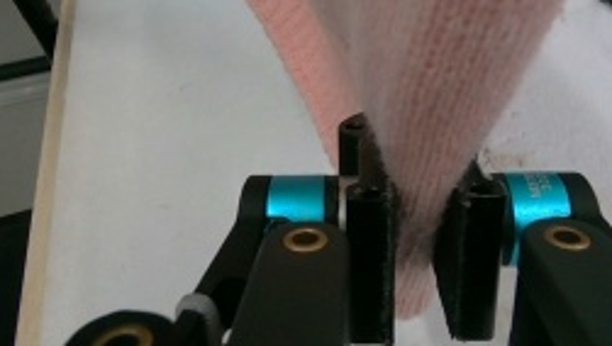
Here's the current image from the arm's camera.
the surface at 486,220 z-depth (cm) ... 7.9
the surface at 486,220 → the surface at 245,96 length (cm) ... 19.5
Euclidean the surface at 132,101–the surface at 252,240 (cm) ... 20.9
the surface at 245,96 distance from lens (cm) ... 26.0
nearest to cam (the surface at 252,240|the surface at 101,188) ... surface at 252,240
